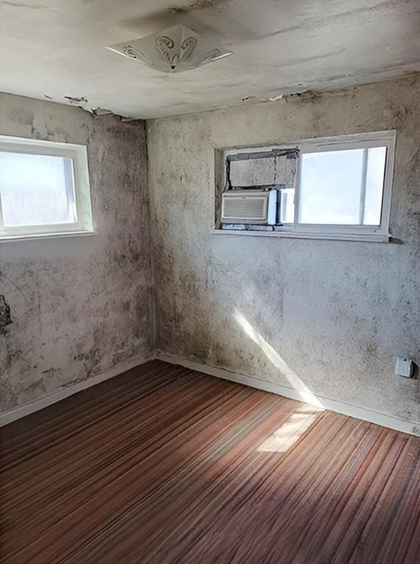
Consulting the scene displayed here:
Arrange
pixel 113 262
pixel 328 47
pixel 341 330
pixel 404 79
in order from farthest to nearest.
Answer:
1. pixel 113 262
2. pixel 341 330
3. pixel 404 79
4. pixel 328 47

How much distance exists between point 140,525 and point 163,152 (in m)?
2.86

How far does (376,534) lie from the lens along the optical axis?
6.14ft

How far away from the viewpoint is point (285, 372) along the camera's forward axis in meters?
3.20

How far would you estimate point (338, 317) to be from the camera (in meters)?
2.85

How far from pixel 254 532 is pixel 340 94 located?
2605mm

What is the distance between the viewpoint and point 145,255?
382 centimetres

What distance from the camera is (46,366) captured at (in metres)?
3.09

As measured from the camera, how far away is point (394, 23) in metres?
1.61

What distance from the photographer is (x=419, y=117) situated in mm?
2375

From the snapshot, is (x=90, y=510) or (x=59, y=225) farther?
(x=59, y=225)

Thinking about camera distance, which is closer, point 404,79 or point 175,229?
point 404,79

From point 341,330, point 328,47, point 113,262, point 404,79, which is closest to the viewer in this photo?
point 328,47

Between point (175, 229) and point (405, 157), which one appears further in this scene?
point (175, 229)

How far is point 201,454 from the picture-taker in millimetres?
2484

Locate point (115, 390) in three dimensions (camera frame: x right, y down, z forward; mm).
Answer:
(-791, 911, 3365)

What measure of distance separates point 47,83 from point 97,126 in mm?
833

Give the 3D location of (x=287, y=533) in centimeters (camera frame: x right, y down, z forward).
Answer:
(36, 119, 188)

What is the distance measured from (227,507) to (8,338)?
6.08ft

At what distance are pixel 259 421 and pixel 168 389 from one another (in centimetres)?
88

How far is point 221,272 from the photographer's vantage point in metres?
3.43

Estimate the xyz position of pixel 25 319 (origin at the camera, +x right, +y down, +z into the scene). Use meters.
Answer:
(-1.34, 0.27, 2.90)

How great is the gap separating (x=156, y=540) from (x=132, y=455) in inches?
26.7
